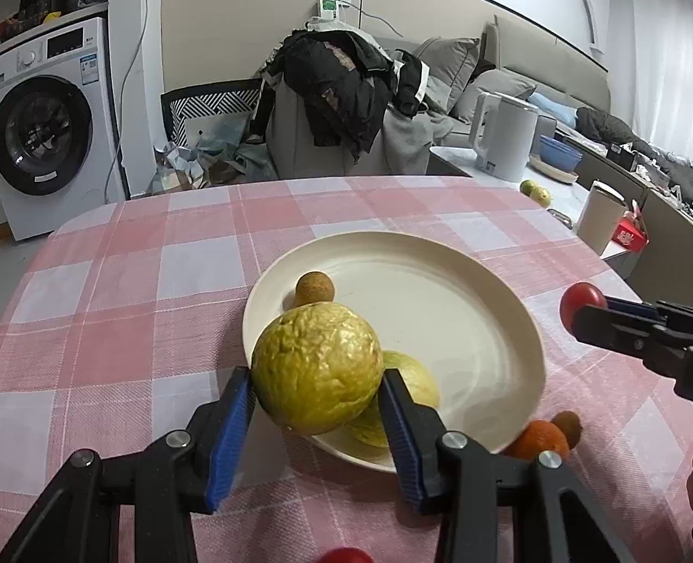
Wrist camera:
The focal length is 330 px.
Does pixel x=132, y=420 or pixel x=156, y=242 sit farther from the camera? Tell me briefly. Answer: It's pixel x=156, y=242.
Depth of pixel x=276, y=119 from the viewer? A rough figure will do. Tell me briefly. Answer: It's roughly 122 cm from the lens.
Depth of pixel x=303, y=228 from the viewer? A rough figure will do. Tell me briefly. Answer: Its depth is about 33 cm.
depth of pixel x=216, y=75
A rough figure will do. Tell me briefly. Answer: Somewhere near 135 cm.
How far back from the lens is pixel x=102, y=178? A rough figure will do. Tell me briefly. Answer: 96 cm or so.
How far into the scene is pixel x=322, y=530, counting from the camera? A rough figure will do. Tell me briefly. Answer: Somewhere near 13 cm.
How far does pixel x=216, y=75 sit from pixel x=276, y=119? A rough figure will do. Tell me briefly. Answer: approx 54 cm
